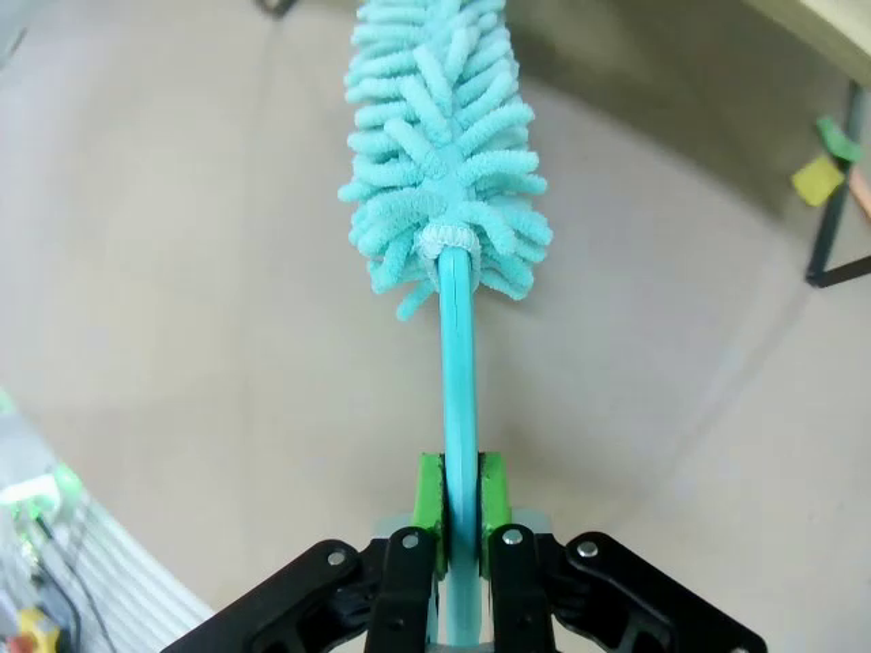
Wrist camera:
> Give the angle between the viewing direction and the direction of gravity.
10 deg
